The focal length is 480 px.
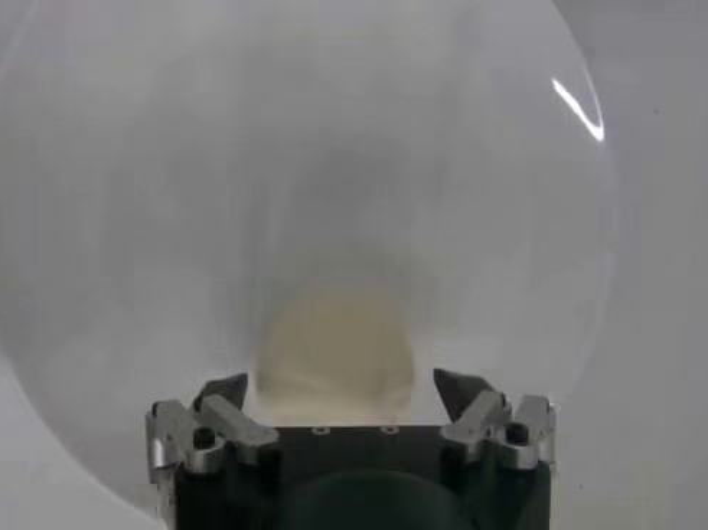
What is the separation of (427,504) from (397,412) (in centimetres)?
14.6

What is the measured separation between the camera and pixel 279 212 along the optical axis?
23.6 centimetres

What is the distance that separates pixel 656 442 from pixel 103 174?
0.391m

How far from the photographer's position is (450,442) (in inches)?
6.17

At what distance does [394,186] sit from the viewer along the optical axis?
0.254 meters

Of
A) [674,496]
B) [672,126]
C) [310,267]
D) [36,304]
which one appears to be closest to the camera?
[36,304]

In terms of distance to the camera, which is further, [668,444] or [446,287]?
[668,444]

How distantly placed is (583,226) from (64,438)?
29.2 centimetres

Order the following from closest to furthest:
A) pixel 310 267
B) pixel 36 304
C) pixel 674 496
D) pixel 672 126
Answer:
pixel 36 304
pixel 310 267
pixel 672 126
pixel 674 496

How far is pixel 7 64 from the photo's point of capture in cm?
19.4

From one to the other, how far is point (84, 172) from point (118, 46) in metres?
0.055

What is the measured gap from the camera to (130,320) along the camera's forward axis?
21.5 centimetres

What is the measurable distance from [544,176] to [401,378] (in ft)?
0.452

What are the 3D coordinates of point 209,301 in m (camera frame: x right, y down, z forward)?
(-0.070, 0.018, 0.228)

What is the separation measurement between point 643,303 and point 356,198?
0.214 metres

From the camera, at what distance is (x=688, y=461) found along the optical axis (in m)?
0.361

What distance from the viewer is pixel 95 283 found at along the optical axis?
0.208 meters

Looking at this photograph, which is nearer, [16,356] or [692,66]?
[16,356]

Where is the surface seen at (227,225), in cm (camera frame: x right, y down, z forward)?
(-6.1, -1.9, 22.8)

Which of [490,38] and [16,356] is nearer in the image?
[16,356]

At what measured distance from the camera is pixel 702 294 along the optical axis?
0.346m

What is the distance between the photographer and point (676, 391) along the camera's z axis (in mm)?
349

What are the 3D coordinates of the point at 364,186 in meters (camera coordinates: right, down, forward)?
(0.005, -0.041, 0.249)
